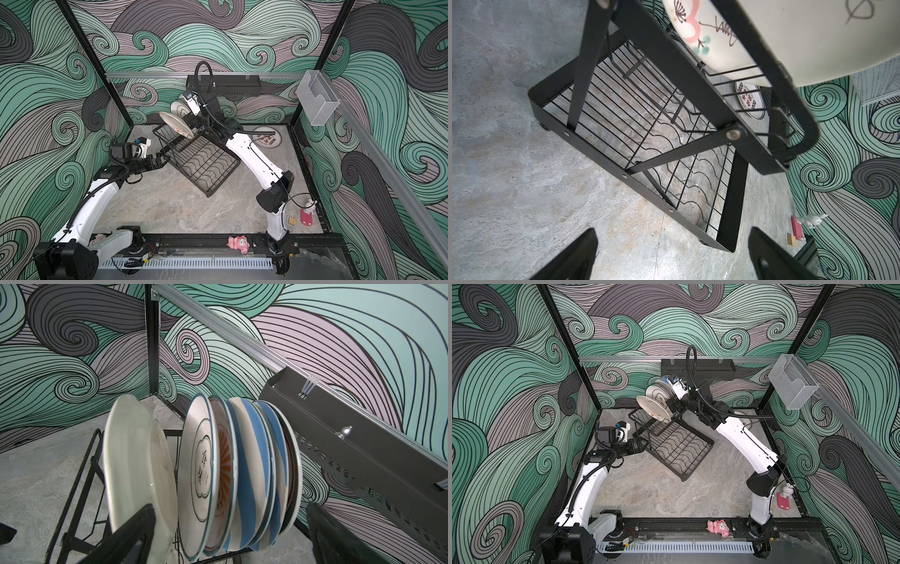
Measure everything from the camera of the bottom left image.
<question>How far does the TCP still need to travel forward to reach the level of the orange sunburst plate at pixel column 224, row 458?
A. 26.4cm
B. 13.1cm
C. 6.5cm
D. 53.1cm</question>
<answer>C.</answer>
<question>Tell me the sideways distance I'd have to cover to line up with the orange sunburst plate at pixel column 224, row 458. I need it in cm.</question>
<answer>0.4cm left</answer>
<question>Is the green-rimmed white plate at pixel column 201, row 468 on the left or right of the gripper as seen in the photo?
A. right
B. left</question>
<answer>B.</answer>
<question>Is the gripper going to be short of the green-rimmed white plate at pixel column 201, row 468 even after moving 6cm in the direction it points?
A. Yes
B. No</question>
<answer>A.</answer>
